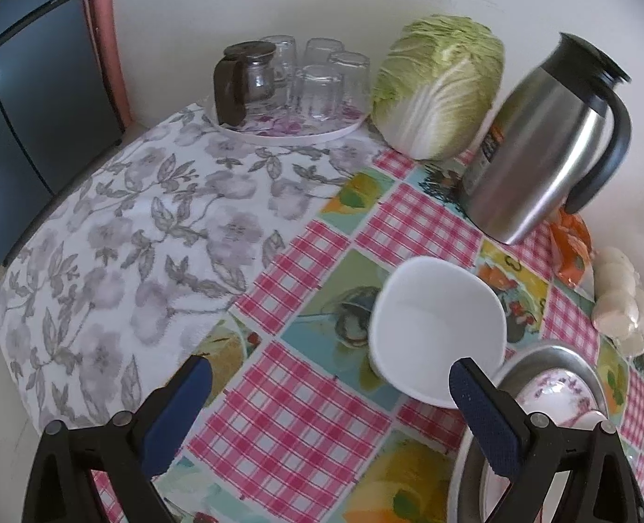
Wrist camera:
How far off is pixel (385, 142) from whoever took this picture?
38.8 cm
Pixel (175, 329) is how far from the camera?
22.6 cm
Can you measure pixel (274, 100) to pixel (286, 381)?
39.1 cm
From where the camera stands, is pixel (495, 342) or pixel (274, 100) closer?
Pixel (495, 342)
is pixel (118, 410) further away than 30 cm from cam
No
